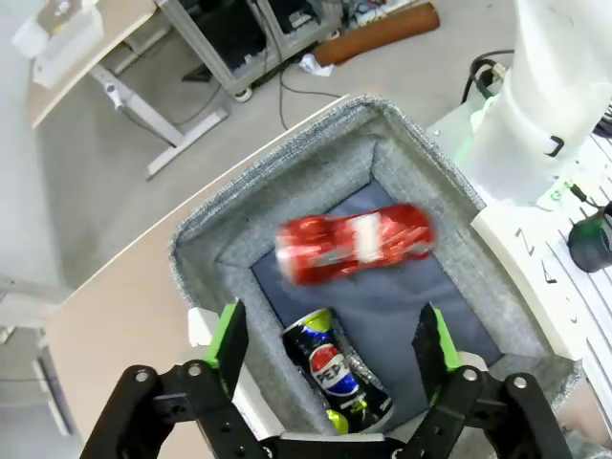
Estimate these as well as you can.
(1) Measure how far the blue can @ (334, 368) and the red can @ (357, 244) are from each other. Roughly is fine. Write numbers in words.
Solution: Ten centimetres.
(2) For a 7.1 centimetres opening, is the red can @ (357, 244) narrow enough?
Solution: Yes.
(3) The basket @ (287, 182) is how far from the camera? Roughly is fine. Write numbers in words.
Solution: Thirty-one centimetres.
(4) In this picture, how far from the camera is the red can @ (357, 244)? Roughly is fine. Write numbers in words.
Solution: Twenty-seven centimetres.
